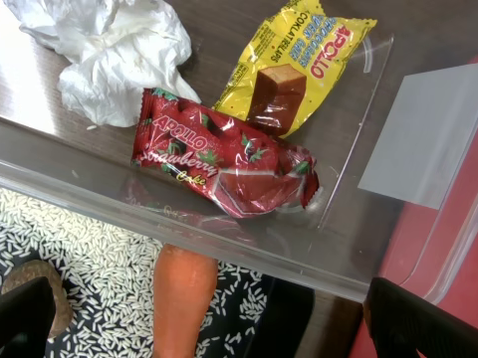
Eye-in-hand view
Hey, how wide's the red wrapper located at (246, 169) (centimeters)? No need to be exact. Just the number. 5
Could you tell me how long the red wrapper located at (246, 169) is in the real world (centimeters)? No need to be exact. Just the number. 11
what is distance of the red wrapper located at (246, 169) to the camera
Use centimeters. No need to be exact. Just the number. 19
